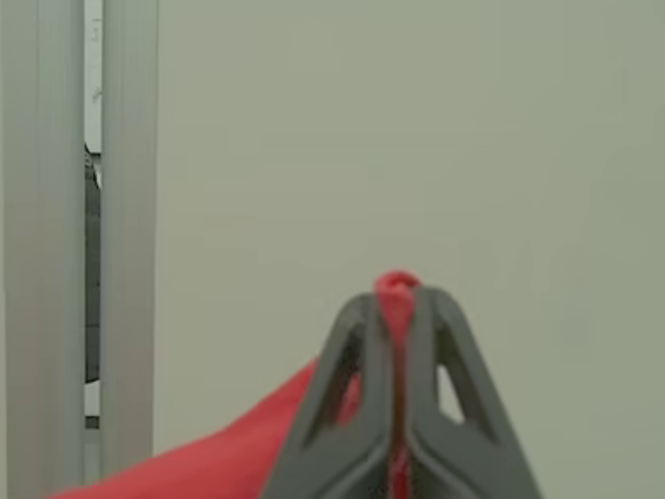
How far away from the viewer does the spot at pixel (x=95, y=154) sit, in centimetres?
About 47.7 centimetres.

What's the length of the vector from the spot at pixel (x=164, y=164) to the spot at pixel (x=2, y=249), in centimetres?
About 10.2 centimetres.

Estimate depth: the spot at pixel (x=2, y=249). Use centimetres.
About 47.9 centimetres.

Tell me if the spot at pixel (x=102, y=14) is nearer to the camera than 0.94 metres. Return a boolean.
True

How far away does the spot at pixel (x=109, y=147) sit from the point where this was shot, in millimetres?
About 476 millimetres.

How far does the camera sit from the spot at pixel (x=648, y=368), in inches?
About 18.4 inches.

